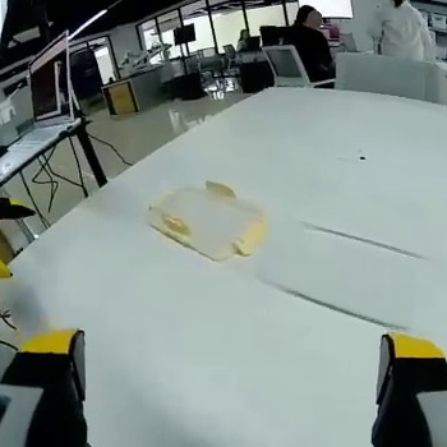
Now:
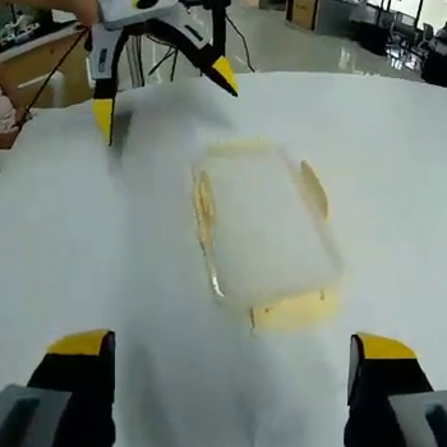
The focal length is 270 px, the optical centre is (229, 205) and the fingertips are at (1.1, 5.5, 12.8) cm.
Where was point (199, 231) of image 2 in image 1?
[182, 242]
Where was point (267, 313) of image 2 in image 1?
[243, 242]
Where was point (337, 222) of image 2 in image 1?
[244, 195]
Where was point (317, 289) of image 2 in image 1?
[256, 222]
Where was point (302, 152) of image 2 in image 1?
[200, 181]
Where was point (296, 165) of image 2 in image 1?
[202, 187]
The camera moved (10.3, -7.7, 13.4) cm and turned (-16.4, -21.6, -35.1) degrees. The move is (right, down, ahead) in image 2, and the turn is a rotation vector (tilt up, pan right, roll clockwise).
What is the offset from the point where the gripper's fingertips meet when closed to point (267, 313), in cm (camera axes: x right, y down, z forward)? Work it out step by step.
Same point in image 1: (243, 242)
Lens distortion: small
With the camera's turn undone = (243, 242) rotated by (16.4, 21.6, 35.1) degrees = (343, 202)
Parallax in y = 202 - 313 = -111 px
Pixels from centre = 202 - 205 = -3 px
Depth = (focal length * move down - pixels from centre * move ahead) / parallax = (270 * (-7.7) - (-3) * 13.4) / (-111) = (-2079 - (-40.2)) / (-111) = -2038.8 / (-111) = 18.4 cm
Right of the camera ≈ 2.8 cm
Down from the camera ≈ 7.9 cm
Offset = (right, down, depth) - fingertips = (2.8, 7.9, 18.4) - (1.1, 5.5, 12.8) = (1.7, 2.4, 5.6) cm
Between the fingers? no
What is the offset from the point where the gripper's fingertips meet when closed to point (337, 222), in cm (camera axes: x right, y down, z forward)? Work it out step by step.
Same point in image 1: (244, 195)
Lens distortion: small
With the camera's turn undone = (244, 195) rotated by (16.4, 21.6, 35.1) degrees = (380, 160)
Parallax in y = 160 - 222 = -62 px
Pixels from centre = 160 - 205 = -45 px
Depth = (focal length * move down - pixels from centre * move ahead) / parallax = (270 * (-7.7) - (-45) * 13.4) / (-62) = (-2079 - (-603)) / (-62) = -1476 / (-62) = 23.8 cm
Right of the camera ≈ 10.2 cm
Down from the camera ≈ 1.6 cm
Offset = (right, down, depth) - fingertips = (10.2, 1.6, 23.8) - (1.1, 5.5, 12.8) = (9.1, -3.9, 11.0) cm
Between the fingers? no
